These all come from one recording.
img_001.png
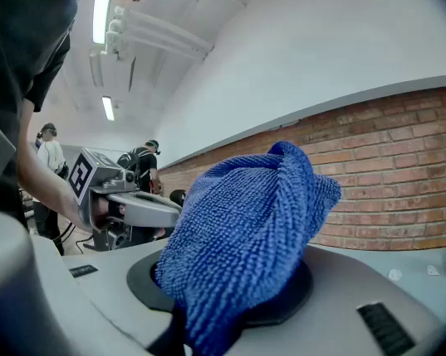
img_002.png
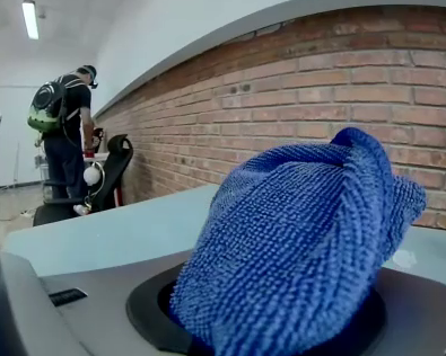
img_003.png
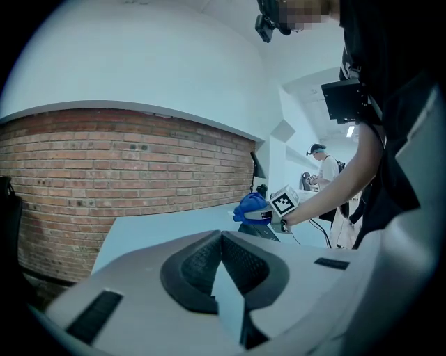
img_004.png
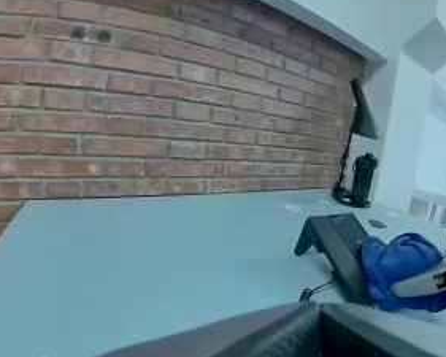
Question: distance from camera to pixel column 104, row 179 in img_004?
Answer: 73.4 centimetres.

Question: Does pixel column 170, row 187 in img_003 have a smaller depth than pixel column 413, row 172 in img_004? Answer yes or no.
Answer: Yes.

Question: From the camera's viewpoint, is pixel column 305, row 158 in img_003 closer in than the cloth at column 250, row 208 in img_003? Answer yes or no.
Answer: No.

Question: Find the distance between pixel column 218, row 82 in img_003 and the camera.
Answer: 66.0 centimetres.

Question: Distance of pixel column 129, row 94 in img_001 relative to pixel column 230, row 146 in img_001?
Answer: 304.2 centimetres.

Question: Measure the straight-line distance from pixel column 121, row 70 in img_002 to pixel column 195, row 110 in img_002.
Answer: 127.1 centimetres.

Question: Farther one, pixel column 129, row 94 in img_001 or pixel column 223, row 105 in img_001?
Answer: Pixel column 129, row 94 in img_001.

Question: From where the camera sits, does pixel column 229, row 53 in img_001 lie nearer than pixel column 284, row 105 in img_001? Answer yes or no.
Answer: No.

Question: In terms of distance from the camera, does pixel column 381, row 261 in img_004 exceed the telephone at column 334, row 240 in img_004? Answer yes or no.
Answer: No.

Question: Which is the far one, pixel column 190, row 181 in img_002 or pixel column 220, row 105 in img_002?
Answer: Pixel column 190, row 181 in img_002.

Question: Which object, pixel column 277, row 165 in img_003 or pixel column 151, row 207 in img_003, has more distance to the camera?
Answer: Pixel column 277, row 165 in img_003.

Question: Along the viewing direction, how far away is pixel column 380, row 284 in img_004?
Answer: 29.4 centimetres.

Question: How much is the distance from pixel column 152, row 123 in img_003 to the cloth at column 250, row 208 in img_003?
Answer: 76.4 centimetres.

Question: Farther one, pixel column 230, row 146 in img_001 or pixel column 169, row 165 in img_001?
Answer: Pixel column 169, row 165 in img_001.

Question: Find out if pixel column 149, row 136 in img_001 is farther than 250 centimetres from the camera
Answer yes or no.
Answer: Yes.

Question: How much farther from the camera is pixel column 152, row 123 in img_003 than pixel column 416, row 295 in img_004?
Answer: 33.3 centimetres.

